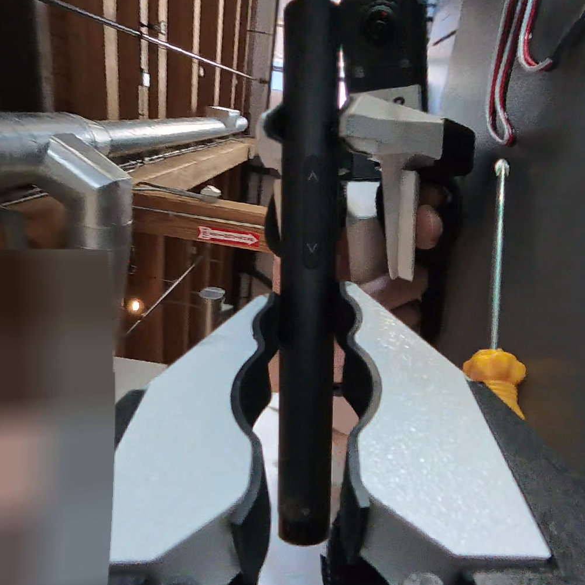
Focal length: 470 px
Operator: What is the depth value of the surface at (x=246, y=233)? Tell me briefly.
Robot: 3.505 m or so.
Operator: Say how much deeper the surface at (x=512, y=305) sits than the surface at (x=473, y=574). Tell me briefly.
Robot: About 0.099 m further away.
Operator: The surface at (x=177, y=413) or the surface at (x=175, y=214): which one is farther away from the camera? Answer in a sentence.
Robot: The surface at (x=175, y=214) sits farther back.
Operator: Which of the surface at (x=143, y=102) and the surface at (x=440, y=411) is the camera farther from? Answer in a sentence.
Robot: The surface at (x=143, y=102) is deeper.
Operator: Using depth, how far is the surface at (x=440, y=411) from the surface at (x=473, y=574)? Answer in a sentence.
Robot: The distance is about 0.031 m.
